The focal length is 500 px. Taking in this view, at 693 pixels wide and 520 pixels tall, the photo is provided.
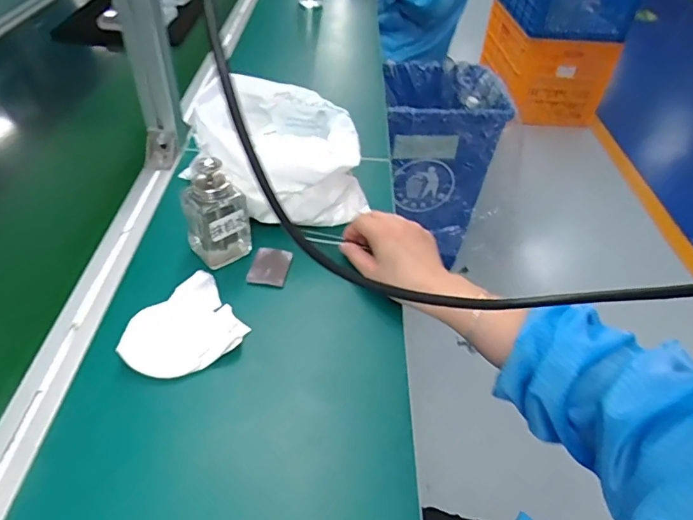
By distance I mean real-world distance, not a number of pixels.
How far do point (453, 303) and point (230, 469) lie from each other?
0.990 feet

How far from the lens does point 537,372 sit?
0.416 m

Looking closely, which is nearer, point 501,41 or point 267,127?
point 267,127

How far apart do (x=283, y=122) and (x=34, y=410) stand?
0.421 m

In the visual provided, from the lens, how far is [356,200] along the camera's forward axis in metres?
0.625

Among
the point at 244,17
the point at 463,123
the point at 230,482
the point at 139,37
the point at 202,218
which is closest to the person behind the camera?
the point at 230,482

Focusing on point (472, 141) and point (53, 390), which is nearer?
point (53, 390)

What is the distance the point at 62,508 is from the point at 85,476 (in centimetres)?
2.6

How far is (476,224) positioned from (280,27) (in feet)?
2.550

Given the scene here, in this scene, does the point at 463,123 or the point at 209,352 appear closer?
the point at 209,352

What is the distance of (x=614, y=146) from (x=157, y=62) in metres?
2.116

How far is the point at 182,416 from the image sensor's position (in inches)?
17.66

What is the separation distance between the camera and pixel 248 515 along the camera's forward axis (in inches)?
16.53

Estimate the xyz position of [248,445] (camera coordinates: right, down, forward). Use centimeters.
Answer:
(-8.6, 16.4, 44.4)

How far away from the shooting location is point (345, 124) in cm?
61.6

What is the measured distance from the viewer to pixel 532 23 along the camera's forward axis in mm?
1977

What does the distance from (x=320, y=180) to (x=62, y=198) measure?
0.932 metres

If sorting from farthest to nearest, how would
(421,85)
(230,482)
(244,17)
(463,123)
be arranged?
1. (421,85)
2. (463,123)
3. (244,17)
4. (230,482)

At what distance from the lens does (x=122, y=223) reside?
593 millimetres

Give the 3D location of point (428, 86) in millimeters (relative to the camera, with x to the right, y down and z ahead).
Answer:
(226, -478, 1358)

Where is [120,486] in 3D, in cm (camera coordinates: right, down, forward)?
(-18.3, 18.4, 41.1)

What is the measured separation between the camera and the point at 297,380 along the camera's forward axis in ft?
1.518

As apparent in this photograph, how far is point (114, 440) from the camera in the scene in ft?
1.398
